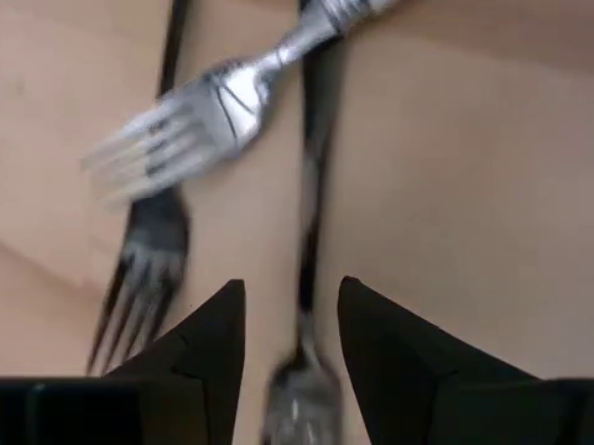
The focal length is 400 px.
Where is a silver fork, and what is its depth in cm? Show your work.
Pixel: (202, 127)
Endpoints: (225, 62), (264, 123)
Span in pixels = √((264 − 225)² + (123 − 62)²) = 72 px
True span ≈ 2.2 cm
Distance = focal length × true span ÷ span in pixels = 400 × 2.2 ÷ 72 = 12.2 cm
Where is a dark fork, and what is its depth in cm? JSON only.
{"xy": [146, 279], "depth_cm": 14.3}
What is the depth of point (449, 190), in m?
0.101
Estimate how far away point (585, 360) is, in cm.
9.4
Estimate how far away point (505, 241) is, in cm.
9.7
